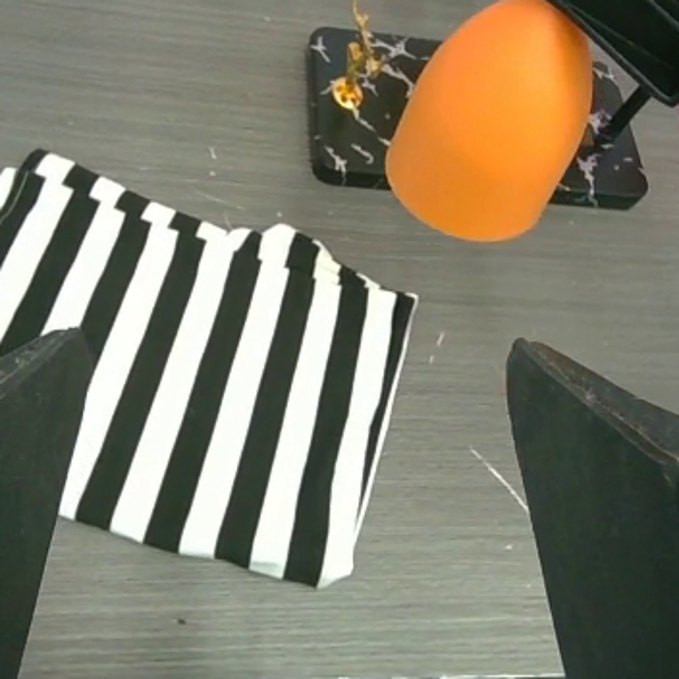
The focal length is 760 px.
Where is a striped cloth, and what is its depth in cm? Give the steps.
Pixel: (249, 352)
Opposite edges: (86, 521), (181, 215)
Span in the image = sqrt((181 - 86)**2 + (521 - 215)**2) = 320 px
True span ~ 20.0 cm
Distance = focal length * true span / span in the image = 760 * 20.0 / 320 = 47.5 cm
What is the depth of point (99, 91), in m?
0.542
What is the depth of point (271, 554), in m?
0.395
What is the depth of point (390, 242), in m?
0.530
